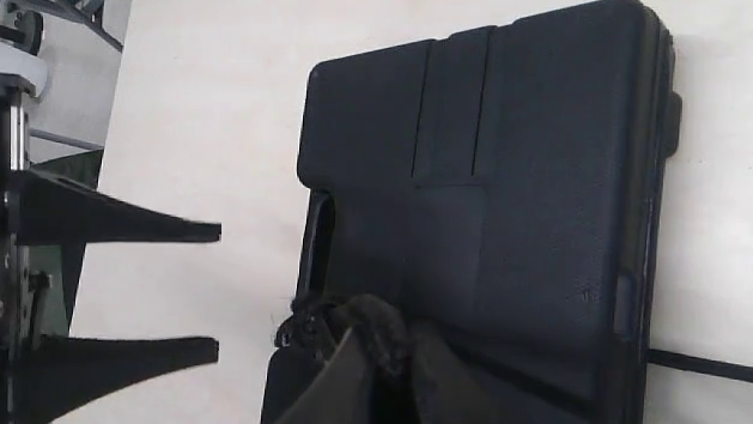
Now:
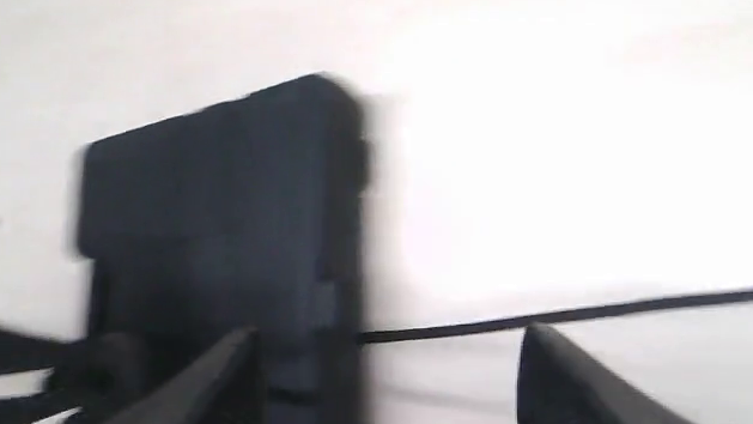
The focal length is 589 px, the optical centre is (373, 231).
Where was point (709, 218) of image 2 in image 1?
out of view
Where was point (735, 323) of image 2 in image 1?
out of view
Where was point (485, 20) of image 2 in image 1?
out of view
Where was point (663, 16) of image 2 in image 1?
out of view
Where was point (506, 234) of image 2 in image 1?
out of view
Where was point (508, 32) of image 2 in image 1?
out of view
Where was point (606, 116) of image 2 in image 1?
out of view
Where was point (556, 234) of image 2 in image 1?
out of view
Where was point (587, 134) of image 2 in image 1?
out of view
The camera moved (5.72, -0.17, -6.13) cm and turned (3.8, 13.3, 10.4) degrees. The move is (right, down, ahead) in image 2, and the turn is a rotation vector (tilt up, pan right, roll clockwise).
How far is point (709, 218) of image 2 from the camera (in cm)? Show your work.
In image 1: out of view, so can't triangulate
Estimated depth ~ 28.9 cm
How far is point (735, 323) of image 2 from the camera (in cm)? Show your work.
In image 1: out of view, so can't triangulate
Estimated depth ~ 28.0 cm
